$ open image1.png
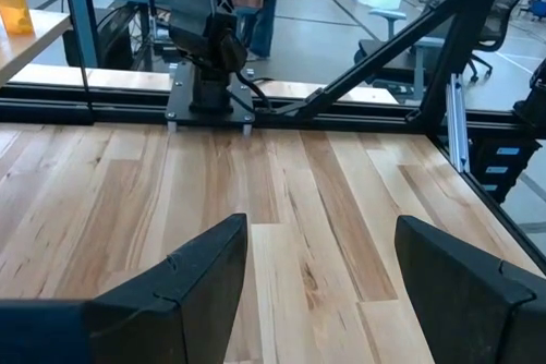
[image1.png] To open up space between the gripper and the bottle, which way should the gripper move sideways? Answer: right
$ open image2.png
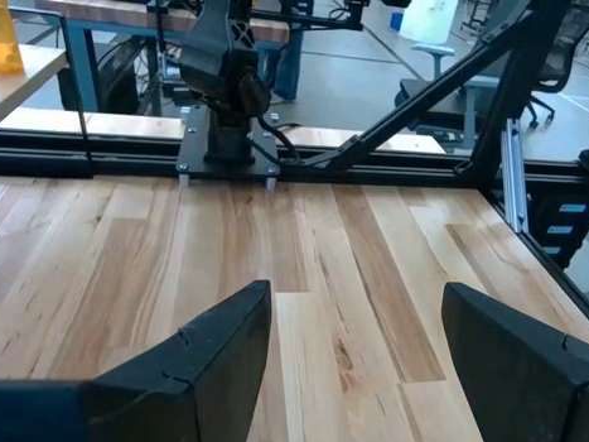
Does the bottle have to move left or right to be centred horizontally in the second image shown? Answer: right
